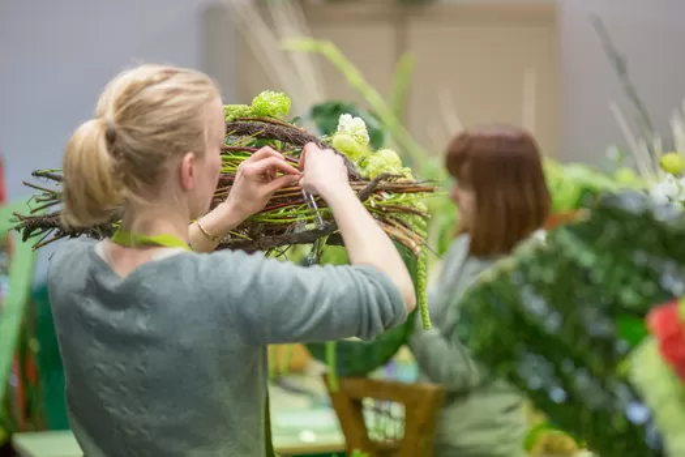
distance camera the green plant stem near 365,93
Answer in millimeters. Somewhere near 3477 mm.
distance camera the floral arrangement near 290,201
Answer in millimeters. Somewhere near 2254 mm.
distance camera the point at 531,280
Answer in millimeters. Somewhere near 1914 mm.
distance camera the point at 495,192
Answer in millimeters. Somewhere near 3267 mm.
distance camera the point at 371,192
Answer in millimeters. Somewhere near 2143 mm.
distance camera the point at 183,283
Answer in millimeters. Somewhere near 2047 mm.
